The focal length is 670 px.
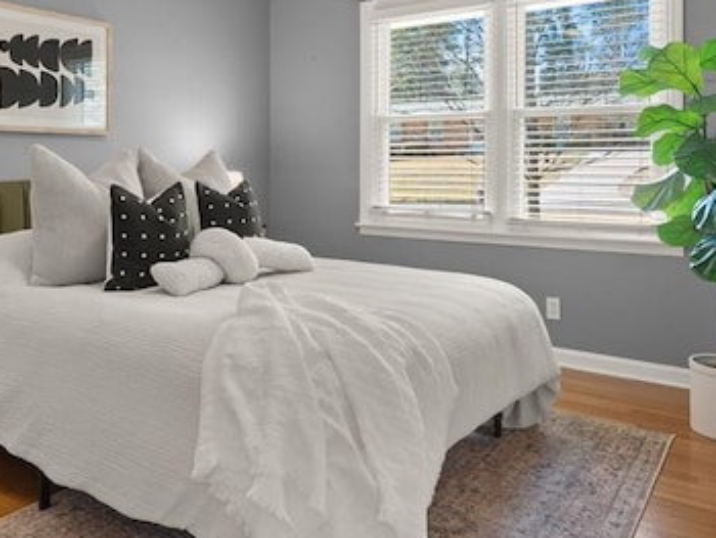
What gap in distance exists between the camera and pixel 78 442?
2.00 meters

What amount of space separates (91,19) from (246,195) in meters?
1.50

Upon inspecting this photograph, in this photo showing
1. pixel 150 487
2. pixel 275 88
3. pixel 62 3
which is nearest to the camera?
pixel 150 487

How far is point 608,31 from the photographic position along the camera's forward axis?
3.85m

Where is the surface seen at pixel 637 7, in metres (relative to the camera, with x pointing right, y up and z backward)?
(1.51, 1.44, -3.77)

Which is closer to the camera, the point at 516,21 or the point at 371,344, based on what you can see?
the point at 371,344

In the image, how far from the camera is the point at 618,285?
13.0 feet

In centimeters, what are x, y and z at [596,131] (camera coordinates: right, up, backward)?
(133, 79, -393)

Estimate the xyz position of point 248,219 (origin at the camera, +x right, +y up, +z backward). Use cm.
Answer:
(-52, 23, -309)

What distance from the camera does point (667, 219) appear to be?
3540 millimetres

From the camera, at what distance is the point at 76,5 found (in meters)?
3.54

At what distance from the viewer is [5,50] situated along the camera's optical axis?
125 inches

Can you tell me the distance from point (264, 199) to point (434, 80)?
62.4 inches

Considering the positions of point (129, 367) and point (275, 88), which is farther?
point (275, 88)

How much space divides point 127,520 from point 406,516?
1045 millimetres

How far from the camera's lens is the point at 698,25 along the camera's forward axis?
143 inches

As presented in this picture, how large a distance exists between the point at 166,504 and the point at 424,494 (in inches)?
27.0

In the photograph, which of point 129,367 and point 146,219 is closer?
point 129,367

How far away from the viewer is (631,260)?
3913 millimetres

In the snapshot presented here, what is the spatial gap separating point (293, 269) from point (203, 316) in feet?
3.23

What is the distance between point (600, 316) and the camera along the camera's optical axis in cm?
403

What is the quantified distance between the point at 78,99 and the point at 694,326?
3.56 meters

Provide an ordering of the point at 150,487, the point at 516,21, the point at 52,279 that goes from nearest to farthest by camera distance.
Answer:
the point at 150,487, the point at 52,279, the point at 516,21
